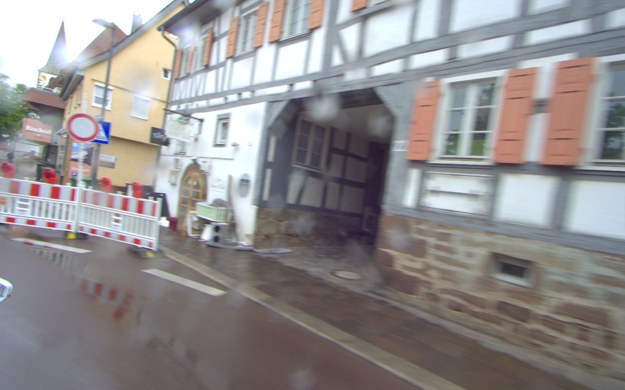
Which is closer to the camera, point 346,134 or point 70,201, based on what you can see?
point 70,201

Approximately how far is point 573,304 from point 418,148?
9.02 ft

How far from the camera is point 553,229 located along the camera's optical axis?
3852 mm

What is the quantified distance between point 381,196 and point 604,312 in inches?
295

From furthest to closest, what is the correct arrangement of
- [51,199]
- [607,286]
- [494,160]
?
1. [51,199]
2. [494,160]
3. [607,286]

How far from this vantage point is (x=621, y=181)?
3492mm

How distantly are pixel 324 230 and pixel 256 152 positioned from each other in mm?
2902

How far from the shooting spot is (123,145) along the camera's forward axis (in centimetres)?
1835

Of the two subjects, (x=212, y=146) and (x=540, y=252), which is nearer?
(x=540, y=252)

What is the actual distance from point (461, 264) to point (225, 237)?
5260 mm

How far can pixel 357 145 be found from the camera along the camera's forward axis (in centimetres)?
1004

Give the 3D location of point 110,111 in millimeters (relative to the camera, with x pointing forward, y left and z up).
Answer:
(17501, 11070, 4843)

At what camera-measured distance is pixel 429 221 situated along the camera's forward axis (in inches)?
195

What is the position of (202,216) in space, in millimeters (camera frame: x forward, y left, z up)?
(8590, 2974, -339)

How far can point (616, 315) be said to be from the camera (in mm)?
3441

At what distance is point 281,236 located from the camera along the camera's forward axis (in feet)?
27.8

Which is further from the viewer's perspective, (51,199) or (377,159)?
(377,159)

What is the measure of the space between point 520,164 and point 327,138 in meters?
5.81

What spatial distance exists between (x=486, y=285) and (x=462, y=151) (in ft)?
6.68

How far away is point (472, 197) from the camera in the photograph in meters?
4.50

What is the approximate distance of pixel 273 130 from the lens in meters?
8.04

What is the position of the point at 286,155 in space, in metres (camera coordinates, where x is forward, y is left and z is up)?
(8.31, 0.69, 1.20)

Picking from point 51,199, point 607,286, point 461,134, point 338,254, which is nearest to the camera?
point 607,286
